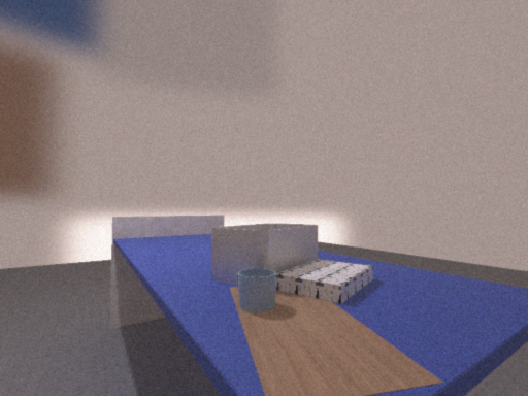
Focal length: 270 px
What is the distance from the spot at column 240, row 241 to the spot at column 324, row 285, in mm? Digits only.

241

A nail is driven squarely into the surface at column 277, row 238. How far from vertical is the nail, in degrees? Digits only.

90

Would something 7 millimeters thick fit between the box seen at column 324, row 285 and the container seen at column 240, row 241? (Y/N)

Y.

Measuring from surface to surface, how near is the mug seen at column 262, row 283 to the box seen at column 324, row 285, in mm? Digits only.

77

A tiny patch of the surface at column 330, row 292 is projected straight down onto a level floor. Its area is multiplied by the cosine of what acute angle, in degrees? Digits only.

90

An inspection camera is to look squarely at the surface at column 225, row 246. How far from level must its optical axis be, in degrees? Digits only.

0

